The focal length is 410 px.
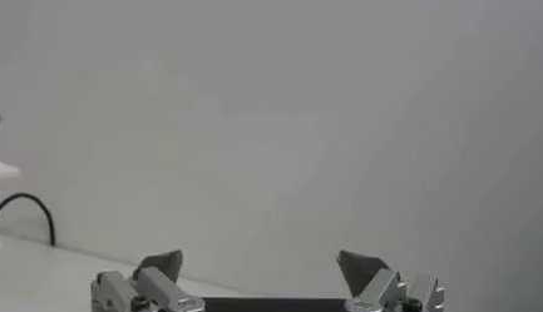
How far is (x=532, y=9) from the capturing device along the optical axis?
0.522 metres

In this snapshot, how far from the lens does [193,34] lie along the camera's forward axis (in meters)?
0.579

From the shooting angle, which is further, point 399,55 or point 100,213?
point 100,213

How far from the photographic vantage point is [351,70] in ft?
1.822

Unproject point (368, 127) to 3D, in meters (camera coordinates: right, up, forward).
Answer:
(0.128, 0.038, 0.559)

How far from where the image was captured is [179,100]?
58.9 centimetres

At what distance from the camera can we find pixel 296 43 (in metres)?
0.561

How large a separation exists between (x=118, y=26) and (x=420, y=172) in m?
0.473

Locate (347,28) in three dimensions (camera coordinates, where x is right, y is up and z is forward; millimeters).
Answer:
(99, 168, 551)

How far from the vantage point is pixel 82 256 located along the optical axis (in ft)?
2.018

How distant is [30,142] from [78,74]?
136mm

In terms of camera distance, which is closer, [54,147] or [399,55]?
[399,55]

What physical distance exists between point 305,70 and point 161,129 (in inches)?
8.83

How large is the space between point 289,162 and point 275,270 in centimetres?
15.8

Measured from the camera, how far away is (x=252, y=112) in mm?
577

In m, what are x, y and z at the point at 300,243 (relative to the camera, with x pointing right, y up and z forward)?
(0.040, -0.125, 0.586)

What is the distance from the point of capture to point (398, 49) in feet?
1.790

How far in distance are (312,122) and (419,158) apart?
0.148 meters

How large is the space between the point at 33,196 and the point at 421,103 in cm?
57.4

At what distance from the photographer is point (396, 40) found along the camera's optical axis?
545 millimetres
